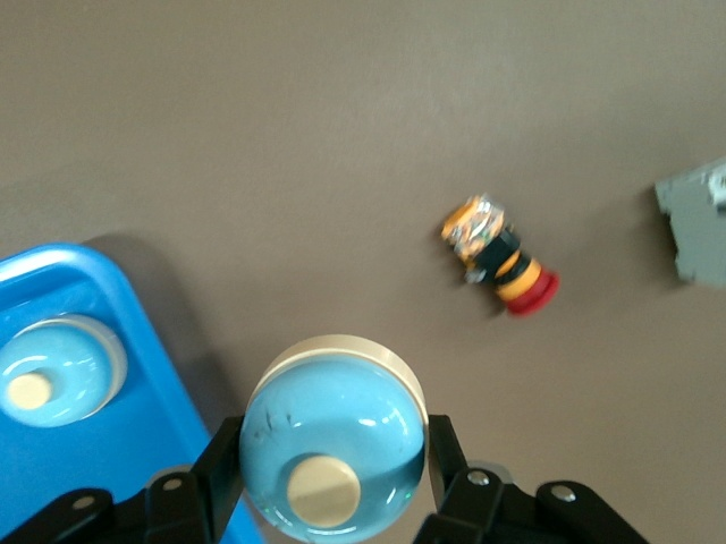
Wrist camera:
Q: How much farther from the camera is the point at 644,516 than the point at 14,236 in centimeters? Roughly is fine. Write numbers in words.
A: Nine centimetres
Q: Say the depth of the light blue bell near 331,455. [centimeters] Roughly is fine. Write numbers in words.
A: Twelve centimetres
Q: Now find how far the point at 644,516 is from the light blue bell near 331,455. [centimeters] Roughly is fine. Write numbers in words.
A: Thirty-five centimetres
Q: The point at 0,211 is how far from the camera in centimeters? Roughly is fine. Write numbers in words.
A: Twenty-five centimetres
Q: need distance the point at 508,262 to the point at 86,481
[centimeters] Roughly is fine. Write numbers in words.
A: Thirty centimetres
Q: Please tell me the depth of the point at 508,262 as seen from the camera. [centimeters] Roughly is fine. Write numbers in words.
A: Twenty-seven centimetres
Q: the depth at the point at 116,201 in centimeters? Roughly is fine. Write numbers in words.
A: Twenty-six centimetres
